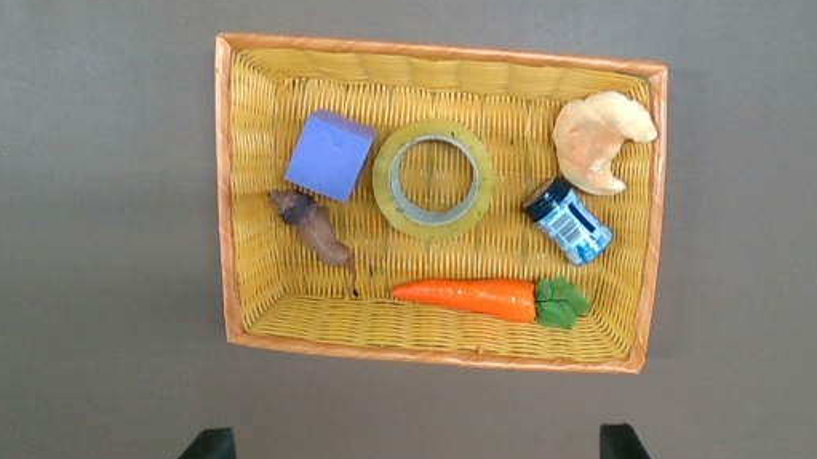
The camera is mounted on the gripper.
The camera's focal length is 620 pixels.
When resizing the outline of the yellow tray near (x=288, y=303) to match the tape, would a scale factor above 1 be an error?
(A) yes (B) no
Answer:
(A) yes
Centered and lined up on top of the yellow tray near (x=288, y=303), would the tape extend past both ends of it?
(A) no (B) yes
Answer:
(A) no
